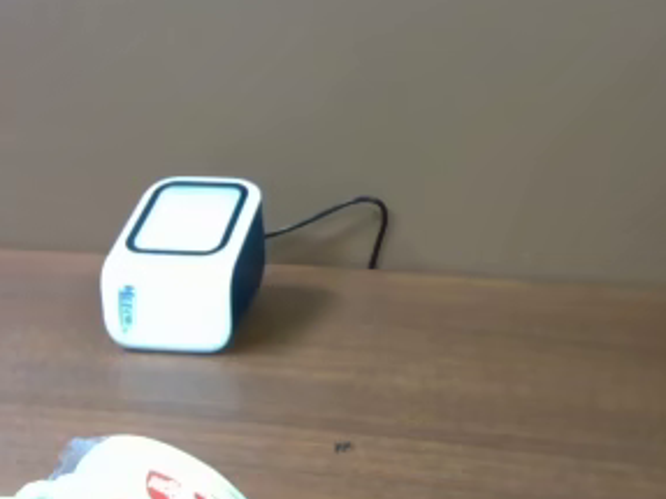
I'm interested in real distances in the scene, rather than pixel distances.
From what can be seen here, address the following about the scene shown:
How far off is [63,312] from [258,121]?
0.208m

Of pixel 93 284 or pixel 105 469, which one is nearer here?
pixel 105 469

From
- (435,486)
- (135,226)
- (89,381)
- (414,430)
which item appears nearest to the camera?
(435,486)

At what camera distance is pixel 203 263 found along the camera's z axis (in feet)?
1.704

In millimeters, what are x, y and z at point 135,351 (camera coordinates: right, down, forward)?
(-131, 71, 537)

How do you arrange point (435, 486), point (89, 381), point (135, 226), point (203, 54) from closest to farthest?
point (435, 486)
point (89, 381)
point (135, 226)
point (203, 54)

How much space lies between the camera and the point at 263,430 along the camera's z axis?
17.37 inches

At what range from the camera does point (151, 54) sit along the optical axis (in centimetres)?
63.0

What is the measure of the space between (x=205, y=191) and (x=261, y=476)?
0.247 metres

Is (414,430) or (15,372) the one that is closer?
(414,430)

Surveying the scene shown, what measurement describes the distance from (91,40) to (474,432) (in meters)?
0.437

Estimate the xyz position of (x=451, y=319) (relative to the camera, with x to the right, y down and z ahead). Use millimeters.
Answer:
(89, 52, 553)

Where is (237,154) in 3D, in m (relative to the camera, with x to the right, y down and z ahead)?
(-0.074, -0.077, 0.644)

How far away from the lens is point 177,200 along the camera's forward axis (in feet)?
1.881

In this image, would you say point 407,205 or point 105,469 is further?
point 407,205

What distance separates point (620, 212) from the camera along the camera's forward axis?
0.576 meters

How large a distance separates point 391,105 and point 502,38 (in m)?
0.099

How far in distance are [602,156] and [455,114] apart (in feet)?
0.386

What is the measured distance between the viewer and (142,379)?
1.651 ft

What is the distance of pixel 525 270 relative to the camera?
617 millimetres

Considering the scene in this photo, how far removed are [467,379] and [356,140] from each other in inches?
8.95

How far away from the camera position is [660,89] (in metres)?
0.533

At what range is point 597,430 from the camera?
0.416 m
